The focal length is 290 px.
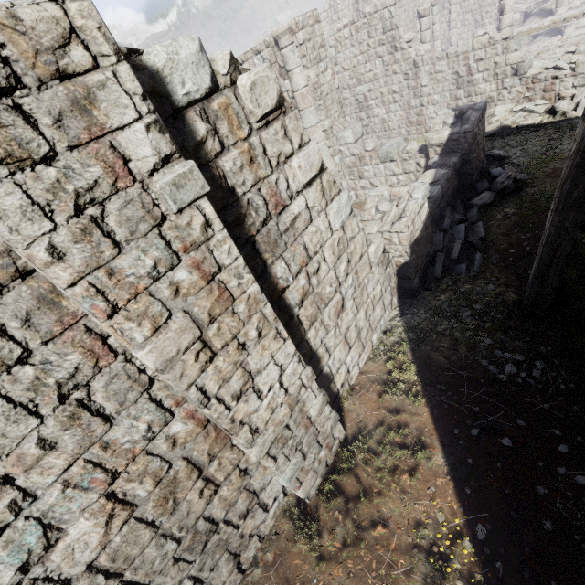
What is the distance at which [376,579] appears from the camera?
12.7 ft

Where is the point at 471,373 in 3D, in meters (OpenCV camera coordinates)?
(3.30, 1.49, 5.40)

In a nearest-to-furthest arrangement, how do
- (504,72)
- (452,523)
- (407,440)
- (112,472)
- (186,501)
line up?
(112,472), (186,501), (452,523), (407,440), (504,72)

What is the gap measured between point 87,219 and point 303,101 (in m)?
10.8

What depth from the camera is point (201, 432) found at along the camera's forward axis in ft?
11.3

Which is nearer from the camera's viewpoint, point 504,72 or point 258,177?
point 258,177

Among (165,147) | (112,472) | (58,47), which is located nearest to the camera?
(58,47)

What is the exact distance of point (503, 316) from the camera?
5.99 metres

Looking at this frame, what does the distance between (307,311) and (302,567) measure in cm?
374

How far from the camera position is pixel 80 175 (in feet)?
6.17

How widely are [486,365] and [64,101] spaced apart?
6.61m

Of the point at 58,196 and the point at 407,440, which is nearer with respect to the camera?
the point at 58,196

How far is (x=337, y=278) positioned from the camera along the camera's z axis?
5.13 m

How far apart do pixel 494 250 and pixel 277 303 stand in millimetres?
6452

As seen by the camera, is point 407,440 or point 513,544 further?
point 407,440

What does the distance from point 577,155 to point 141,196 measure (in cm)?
522

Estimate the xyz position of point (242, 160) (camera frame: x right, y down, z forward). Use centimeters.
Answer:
(-56, -147, 326)

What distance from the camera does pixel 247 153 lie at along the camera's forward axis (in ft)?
10.8

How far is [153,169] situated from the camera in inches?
86.6

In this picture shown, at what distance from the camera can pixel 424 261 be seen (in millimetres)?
7254

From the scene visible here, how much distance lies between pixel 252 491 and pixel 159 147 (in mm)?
4565

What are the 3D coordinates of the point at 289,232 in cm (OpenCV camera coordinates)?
(-4, -82, 402)

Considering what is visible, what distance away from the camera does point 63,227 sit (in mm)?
1856
